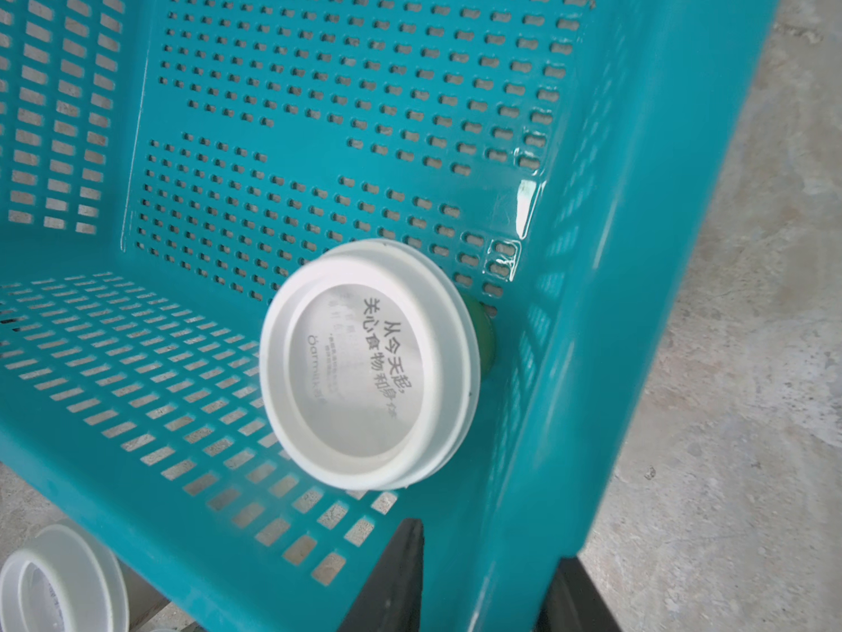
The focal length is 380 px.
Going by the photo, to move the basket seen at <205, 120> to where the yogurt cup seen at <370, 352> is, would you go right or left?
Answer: Right.
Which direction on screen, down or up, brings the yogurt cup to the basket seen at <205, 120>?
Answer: Up.
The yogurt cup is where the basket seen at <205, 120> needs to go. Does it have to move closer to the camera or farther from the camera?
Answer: Closer.
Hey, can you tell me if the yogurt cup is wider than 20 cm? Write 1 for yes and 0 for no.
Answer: 0
